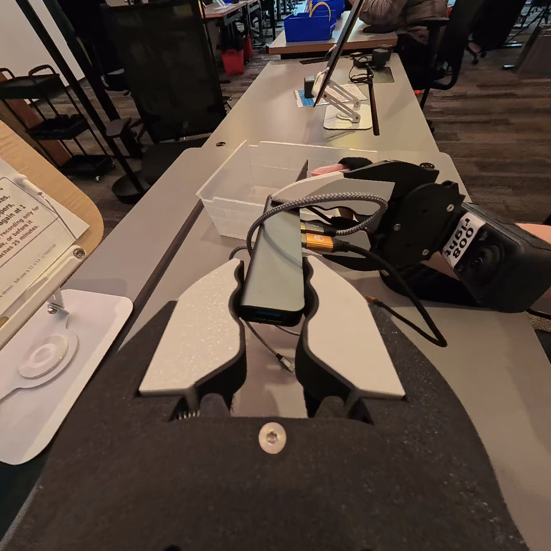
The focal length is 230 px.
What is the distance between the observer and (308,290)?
4.02 inches

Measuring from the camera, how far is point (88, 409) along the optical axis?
57 millimetres

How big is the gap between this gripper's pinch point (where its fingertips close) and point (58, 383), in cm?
37.3

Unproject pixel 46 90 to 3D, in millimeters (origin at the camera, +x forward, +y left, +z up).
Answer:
(1569, 1556, 1256)

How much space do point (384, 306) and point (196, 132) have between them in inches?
60.40

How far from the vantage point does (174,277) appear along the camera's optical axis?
421 millimetres

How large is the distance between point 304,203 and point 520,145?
2833 millimetres

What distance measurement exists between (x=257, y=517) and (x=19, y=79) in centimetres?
280.7

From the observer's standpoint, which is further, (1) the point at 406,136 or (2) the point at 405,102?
(2) the point at 405,102

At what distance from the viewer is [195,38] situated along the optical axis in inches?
45.38

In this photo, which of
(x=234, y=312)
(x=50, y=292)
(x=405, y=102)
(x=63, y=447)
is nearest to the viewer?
(x=63, y=447)

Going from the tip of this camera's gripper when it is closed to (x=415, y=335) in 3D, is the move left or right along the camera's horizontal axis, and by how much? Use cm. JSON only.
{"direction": "right", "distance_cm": 19.8}

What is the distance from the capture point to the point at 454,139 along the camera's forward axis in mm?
2029

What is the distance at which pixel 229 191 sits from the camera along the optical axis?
48.4cm

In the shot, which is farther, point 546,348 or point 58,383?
point 546,348

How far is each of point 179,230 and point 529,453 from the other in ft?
1.991

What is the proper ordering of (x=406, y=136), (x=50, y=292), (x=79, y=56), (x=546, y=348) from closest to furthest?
1. (x=50, y=292)
2. (x=546, y=348)
3. (x=406, y=136)
4. (x=79, y=56)

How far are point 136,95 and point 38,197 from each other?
4.593 feet

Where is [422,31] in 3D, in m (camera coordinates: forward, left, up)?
(1.424, -0.904, 1.504)

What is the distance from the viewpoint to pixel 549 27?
2540 millimetres

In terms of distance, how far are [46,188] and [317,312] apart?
0.348m

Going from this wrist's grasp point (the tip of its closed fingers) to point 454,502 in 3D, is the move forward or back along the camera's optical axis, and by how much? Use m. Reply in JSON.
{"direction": "back", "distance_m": 0.103}

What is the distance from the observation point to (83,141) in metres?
2.677

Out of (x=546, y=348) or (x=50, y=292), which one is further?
(x=546, y=348)

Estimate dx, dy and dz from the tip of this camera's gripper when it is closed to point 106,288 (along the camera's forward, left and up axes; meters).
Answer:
(0.271, 0.303, -0.032)

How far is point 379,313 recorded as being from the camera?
0.291 feet

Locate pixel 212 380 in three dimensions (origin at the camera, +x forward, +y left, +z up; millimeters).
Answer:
(65, 18, -29)
